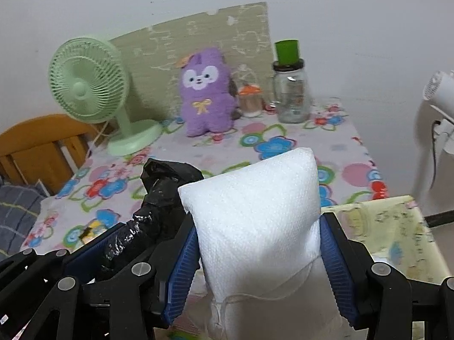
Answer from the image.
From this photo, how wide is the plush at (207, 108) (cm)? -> 11.9
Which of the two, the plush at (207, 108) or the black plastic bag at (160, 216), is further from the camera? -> plush
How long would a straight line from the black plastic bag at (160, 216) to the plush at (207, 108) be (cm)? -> 49.4
